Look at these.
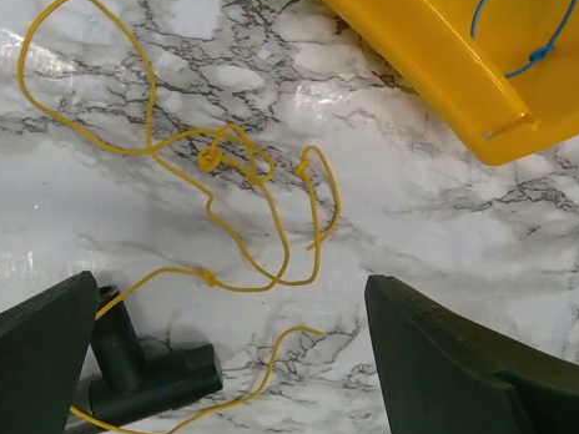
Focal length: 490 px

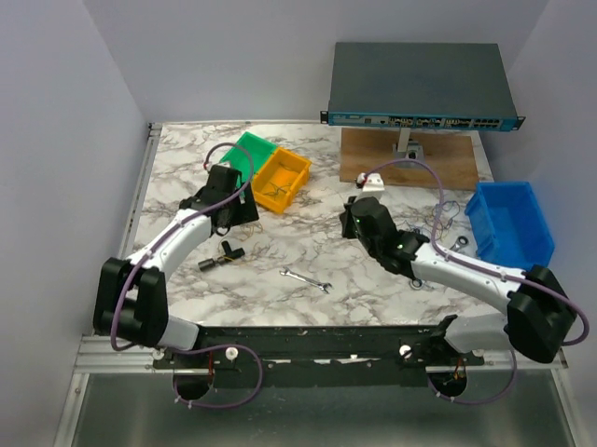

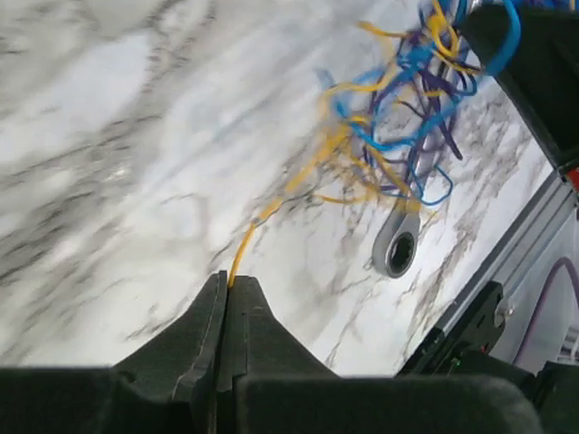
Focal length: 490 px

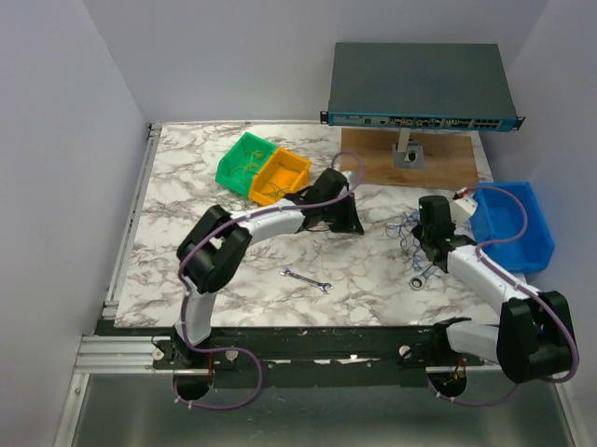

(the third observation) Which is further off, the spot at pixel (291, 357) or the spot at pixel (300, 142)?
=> the spot at pixel (300, 142)
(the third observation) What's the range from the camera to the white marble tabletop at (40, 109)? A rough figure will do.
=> 161 mm
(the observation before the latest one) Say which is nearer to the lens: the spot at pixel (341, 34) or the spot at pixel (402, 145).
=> the spot at pixel (341, 34)
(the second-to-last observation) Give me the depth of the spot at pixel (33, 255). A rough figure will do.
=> 169 mm
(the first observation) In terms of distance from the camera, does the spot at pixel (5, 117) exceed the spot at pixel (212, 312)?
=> no
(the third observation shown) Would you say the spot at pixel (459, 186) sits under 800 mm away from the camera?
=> yes
